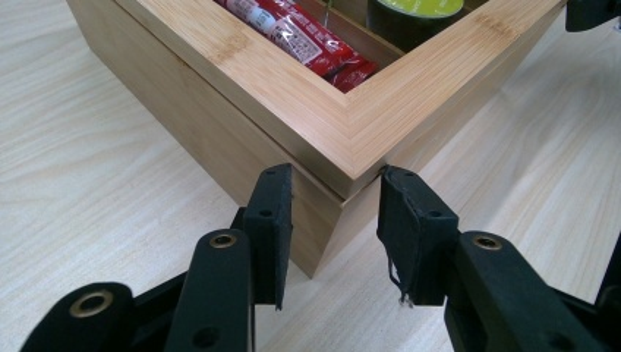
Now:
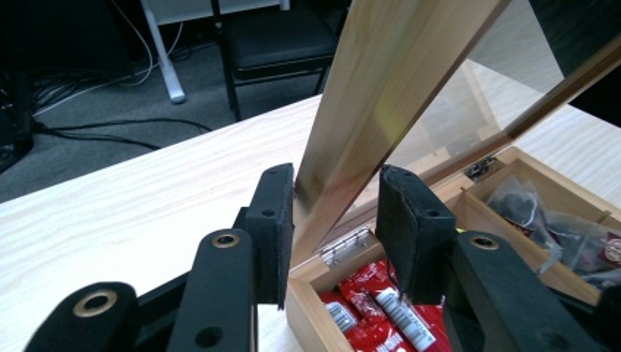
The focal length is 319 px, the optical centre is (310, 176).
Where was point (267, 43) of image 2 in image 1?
out of view
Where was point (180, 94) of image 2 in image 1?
out of view
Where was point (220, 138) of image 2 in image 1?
out of view
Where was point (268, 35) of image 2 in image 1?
out of view
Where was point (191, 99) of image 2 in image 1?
out of view
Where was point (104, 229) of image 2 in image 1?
out of view
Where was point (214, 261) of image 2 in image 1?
on the gripper
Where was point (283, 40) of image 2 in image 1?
out of view
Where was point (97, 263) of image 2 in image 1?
out of view
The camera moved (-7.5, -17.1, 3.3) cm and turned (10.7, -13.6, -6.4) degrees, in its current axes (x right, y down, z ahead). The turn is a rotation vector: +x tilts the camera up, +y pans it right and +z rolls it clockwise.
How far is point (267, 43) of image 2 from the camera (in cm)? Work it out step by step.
Same point in image 1: out of view, so can't triangulate
Estimated depth ≈ 108.1 cm
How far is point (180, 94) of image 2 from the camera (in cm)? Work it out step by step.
Same point in image 1: out of view, so can't triangulate
Estimated depth ≈ 157.9 cm
